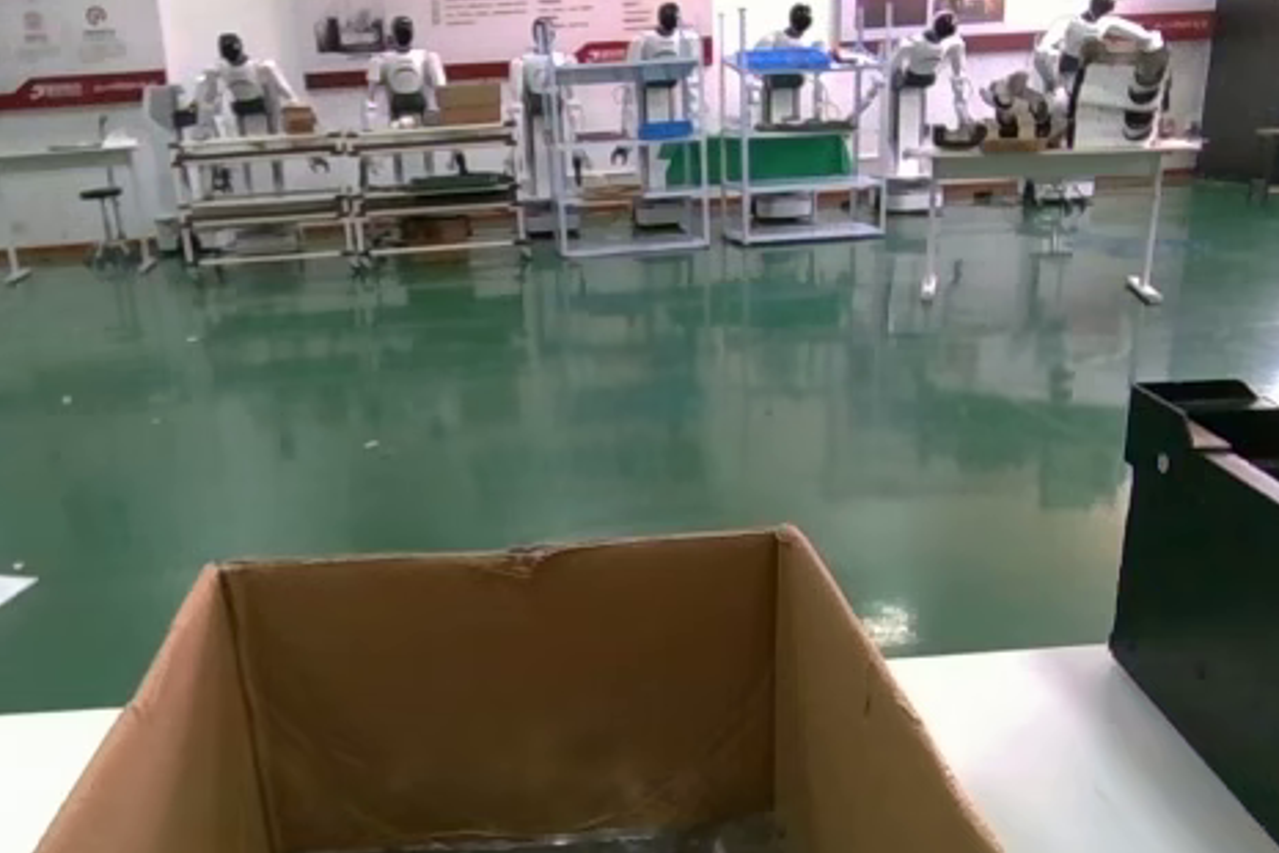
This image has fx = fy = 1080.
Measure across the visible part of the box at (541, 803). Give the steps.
True size ≈ 24.8 cm
Endpoints: (82, 780), (980, 826)
Size in the image = √((980 - 82)² + (826 - 780)²) = 899 px
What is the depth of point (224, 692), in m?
0.437
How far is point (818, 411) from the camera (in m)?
3.565
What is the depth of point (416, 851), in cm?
47.6
